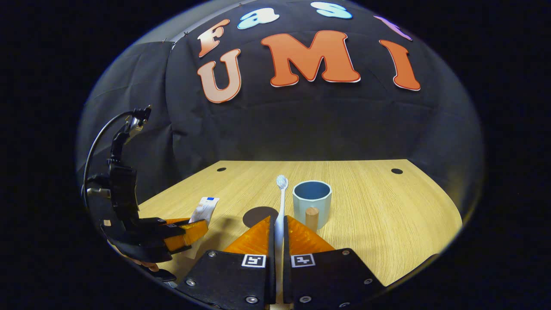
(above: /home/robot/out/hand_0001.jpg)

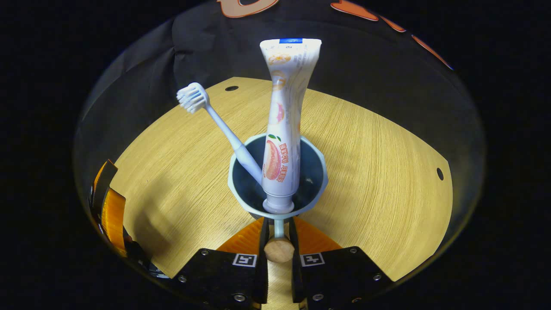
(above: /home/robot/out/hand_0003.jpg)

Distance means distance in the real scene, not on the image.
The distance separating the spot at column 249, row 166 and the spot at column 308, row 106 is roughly thirty-two centimetres.
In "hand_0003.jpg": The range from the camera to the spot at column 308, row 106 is thirty-six centimetres.
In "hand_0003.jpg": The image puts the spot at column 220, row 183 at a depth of twenty-two centimetres.
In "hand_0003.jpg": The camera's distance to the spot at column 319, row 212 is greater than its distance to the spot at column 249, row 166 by seven centimetres.
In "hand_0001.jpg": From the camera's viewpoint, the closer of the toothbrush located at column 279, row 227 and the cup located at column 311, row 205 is the toothbrush.
